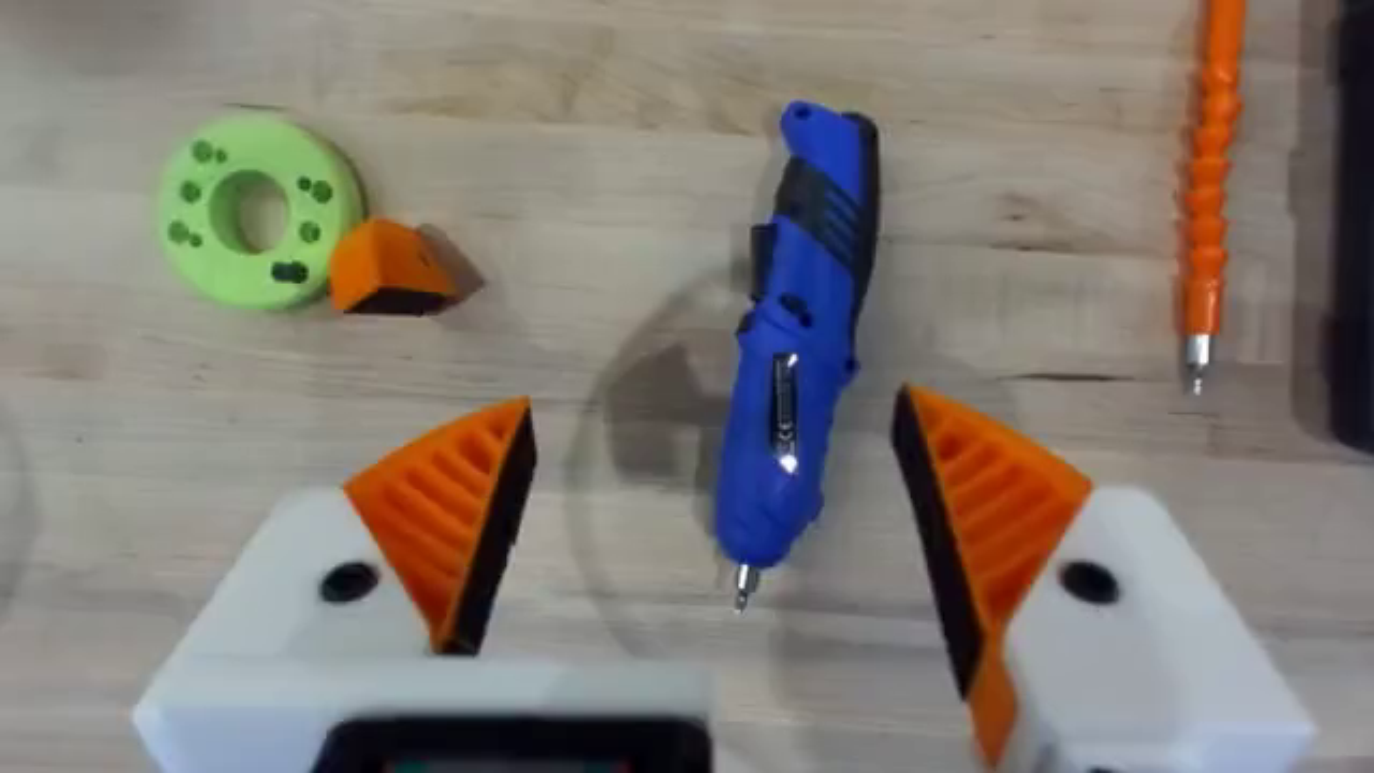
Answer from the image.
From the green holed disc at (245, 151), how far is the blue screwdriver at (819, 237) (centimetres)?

Straight line: 26.1cm.

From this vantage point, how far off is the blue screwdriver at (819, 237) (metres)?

I'd say 0.338m.

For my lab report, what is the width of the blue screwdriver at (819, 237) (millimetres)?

About 52mm across.

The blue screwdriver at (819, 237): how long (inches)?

Around 7.9in, longest side.

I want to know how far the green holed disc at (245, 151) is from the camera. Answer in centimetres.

I'd estimate 35.6cm.

